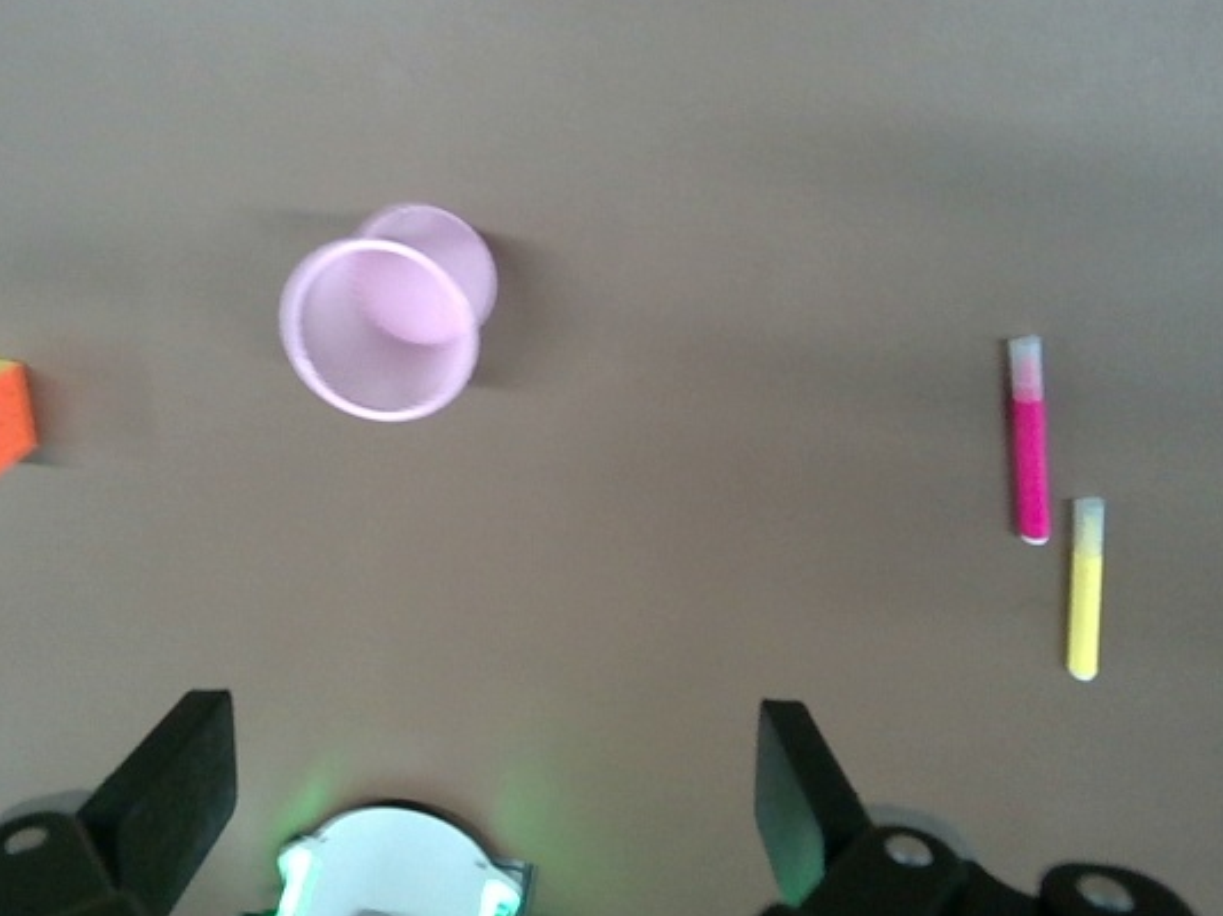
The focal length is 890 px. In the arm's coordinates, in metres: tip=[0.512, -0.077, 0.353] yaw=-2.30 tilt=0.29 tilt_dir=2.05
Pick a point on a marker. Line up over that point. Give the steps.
Marker: at (1027, 351)
Where the gripper would land: (598, 302)
Error right in the image ≈ 0.237 m
Error up in the image ≈ -0.025 m
Image right, in the arm's axes = (cos(yaw), sin(yaw)) = (cos(-2.30), sin(-2.30)) = (-0.666, -0.746)
Image up, in the arm's axes = (-sin(yaw), cos(yaw)) = (0.746, -0.666)
Move = error right · image right + error up · image up = 0.237 · (-0.666, -0.746) + (-0.025) · (0.746, -0.666) = (-0.176, -0.160) m
New position = tip + move = (0.512, -0.077) + (-0.176, -0.160) = (0.336, -0.237) m
Length of the move = √((-0.176)² + (-0.160)²) = 0.238 m
Lined up before moving (within 0.02 m)? 0.238 ≥ 0.02, so no
